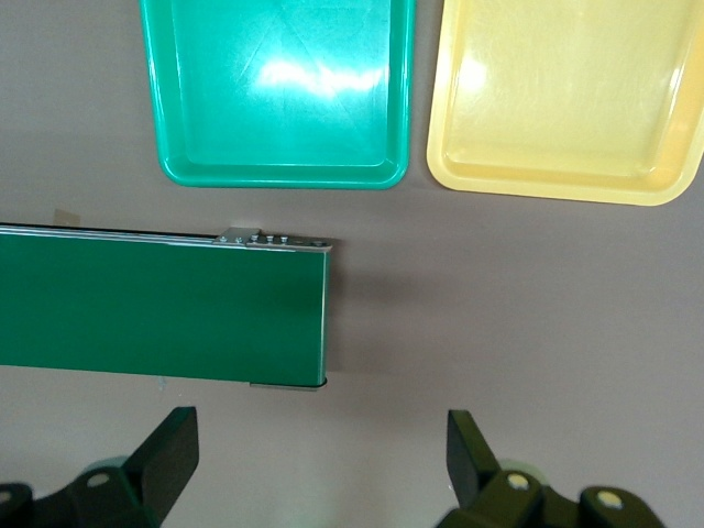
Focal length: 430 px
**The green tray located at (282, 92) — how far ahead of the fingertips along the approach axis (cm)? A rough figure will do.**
29

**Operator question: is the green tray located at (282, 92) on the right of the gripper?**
no

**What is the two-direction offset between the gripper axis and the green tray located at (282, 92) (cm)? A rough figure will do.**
left by 6, up by 20

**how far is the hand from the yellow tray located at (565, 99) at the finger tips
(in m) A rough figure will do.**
0.41

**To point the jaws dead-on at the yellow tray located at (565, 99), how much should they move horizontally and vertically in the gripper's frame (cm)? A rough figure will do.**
right by 22, up by 19

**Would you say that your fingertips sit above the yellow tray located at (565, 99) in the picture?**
no

